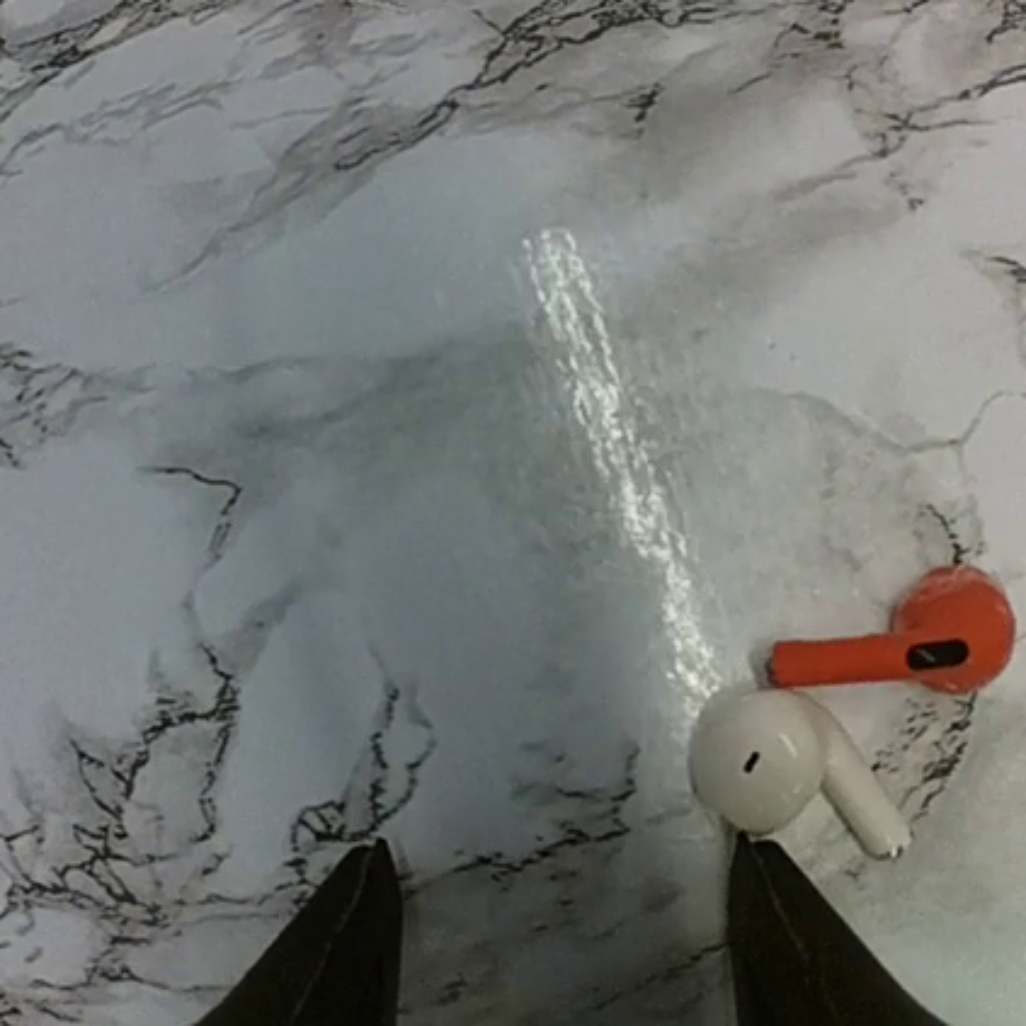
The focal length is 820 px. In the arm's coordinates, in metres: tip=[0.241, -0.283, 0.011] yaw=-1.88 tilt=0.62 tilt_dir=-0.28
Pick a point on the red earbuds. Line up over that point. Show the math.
Red earbuds: at (905, 643)
Where the gripper would land: (564, 876)
Error right in the image ≈ 0.042 m
Error up in the image ≈ 0.029 m
Image right, in the arm's axes = (cos(yaw), sin(yaw)) = (cos(-1.88), sin(-1.88)) = (-0.304, -0.953)
Image up, in the arm's axes = (-sin(yaw), cos(yaw)) = (0.953, -0.304)
Move = error right × image right + error up × image up = 0.042 × (-0.304, -0.953) + 0.029 × (0.953, -0.304) = (0.015, -0.049) m
Goal = tip + move = (0.241, -0.283) + (0.015, -0.049) = (0.256, -0.332) m
Length of the move = √(0.015² + (-0.049)²) = 0.051 m
Lined up already (within 0.02 m)? 0.051 ≥ 0.02, so no
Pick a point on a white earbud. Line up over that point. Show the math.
White earbud: at (760, 760)
Where the gripper would land: (564, 876)
Error right in the image ≈ 0.025 m
Error up in the image ≈ 0.015 m
Image right, in the arm's axes = (cos(yaw), sin(yaw)) = (cos(-1.88), sin(-1.88)) = (-0.304, -0.953)
Image up, in the arm's axes = (-sin(yaw), cos(yaw)) = (0.953, -0.304)
Move = error right × image right + error up × image up = 0.025 × (-0.304, -0.953) + 0.015 × (0.953, -0.304) = (0.007, -0.028) m
Goal = tip + move = (0.241, -0.283) + (0.007, -0.028) = (0.248, -0.311) m
Length of the move = √(0.007² + (-0.028)²) = 0.029 m
Lined up already (within 0.02 m)? 0.029 ≥ 0.02, so no
